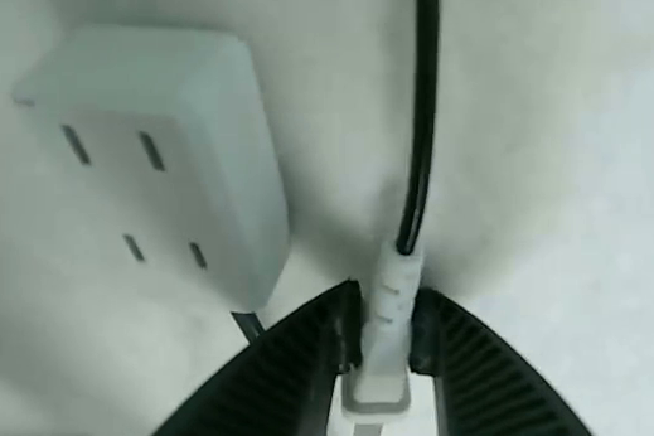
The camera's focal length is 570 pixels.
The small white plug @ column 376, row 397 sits 118 mm from the camera.
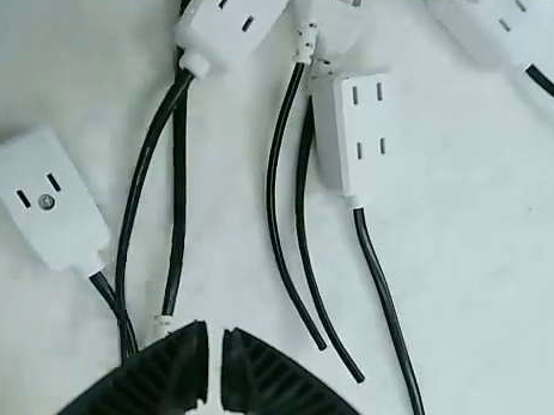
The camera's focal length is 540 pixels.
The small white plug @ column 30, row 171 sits 192 mm from the camera.
